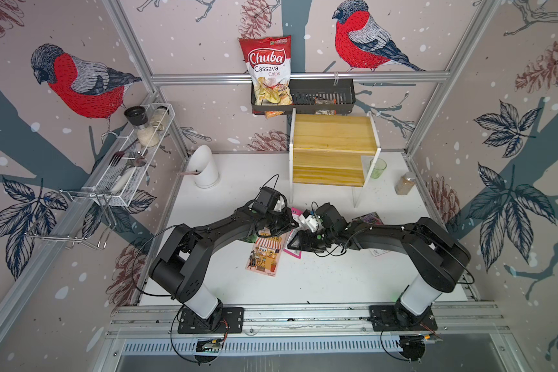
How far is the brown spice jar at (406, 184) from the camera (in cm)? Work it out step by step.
Edges: (396, 193), (415, 175)
True size ≈ 11.8 cm
Apparent size = √((415 − 396)² + (193 − 175)²) = 26 px
Focal length ≈ 230 px
Depth = focal length × true size / apparent size = 230 × 11.8 / 26 = 104.4 cm
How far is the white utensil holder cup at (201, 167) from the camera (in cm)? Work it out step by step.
Edges: (194, 147), (208, 187)
True size ≈ 19.1 cm
Apparent size = √((208 − 194)² + (187 − 147)²) = 42 px
Depth = focal length × true size / apparent size = 230 × 19.1 / 42 = 104.6 cm
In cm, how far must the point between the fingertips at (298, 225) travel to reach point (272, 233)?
10.9
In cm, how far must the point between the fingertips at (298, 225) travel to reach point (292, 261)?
13.5
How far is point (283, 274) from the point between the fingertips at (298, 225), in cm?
17.9
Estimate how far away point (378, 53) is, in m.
0.917
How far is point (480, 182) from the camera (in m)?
0.819
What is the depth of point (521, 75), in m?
0.674
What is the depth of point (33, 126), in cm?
54.4
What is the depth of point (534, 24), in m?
0.635
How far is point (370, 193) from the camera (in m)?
1.067
